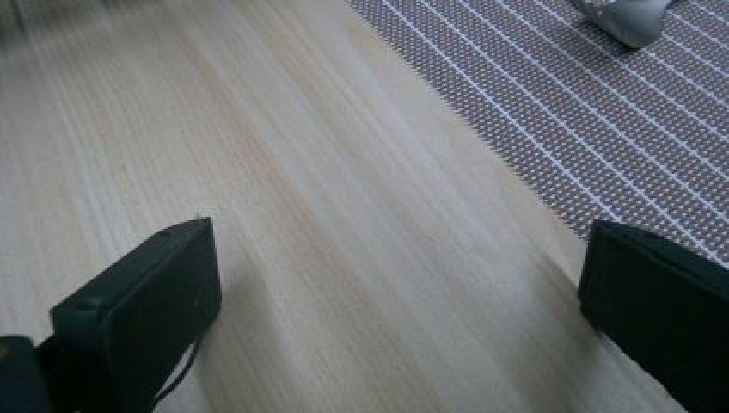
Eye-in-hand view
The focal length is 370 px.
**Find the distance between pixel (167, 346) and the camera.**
about 6.6 cm

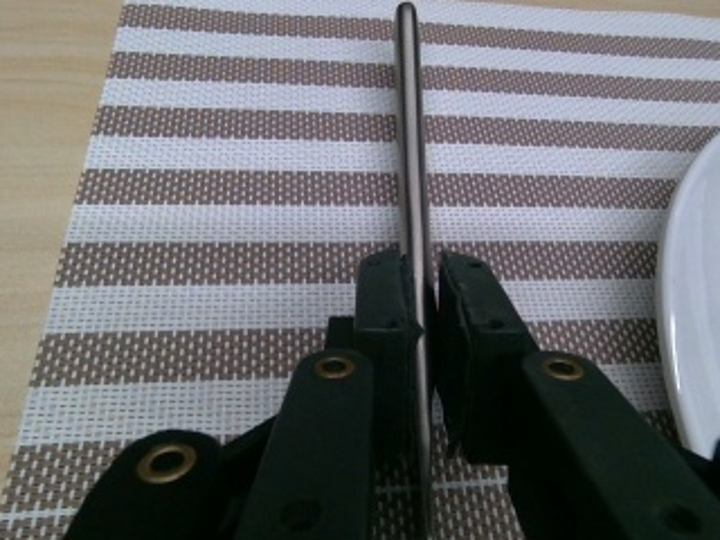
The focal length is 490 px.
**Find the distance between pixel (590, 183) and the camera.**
about 13.8 cm

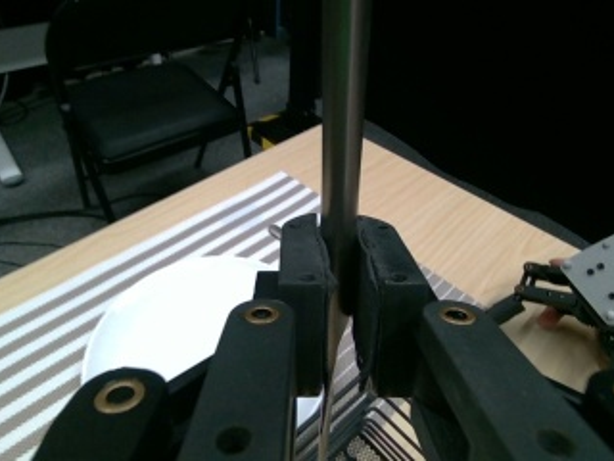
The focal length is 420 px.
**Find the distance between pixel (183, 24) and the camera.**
about 90.5 cm

